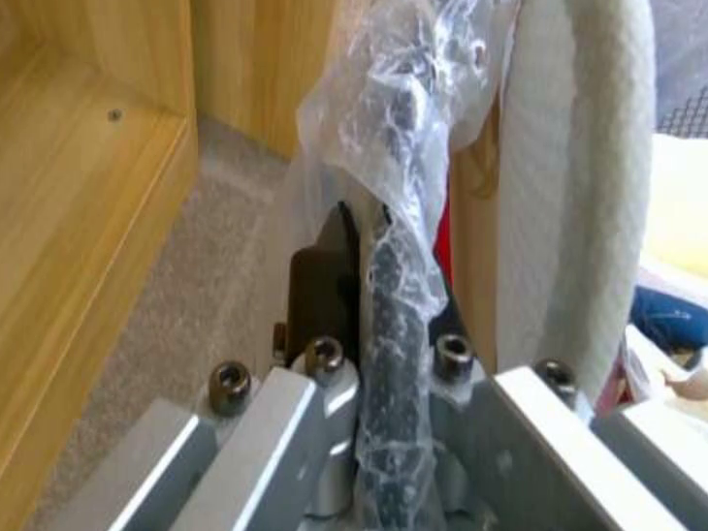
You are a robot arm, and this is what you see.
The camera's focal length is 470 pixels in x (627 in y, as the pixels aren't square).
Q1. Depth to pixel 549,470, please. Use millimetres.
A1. 75 millimetres

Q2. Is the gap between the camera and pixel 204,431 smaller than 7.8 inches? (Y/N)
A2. Y

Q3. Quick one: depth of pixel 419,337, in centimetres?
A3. 10.3 centimetres

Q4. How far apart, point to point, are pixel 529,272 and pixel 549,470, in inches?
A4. 3.2 inches

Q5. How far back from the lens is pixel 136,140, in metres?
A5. 0.488 metres

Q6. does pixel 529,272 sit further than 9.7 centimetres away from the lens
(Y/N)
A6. Y

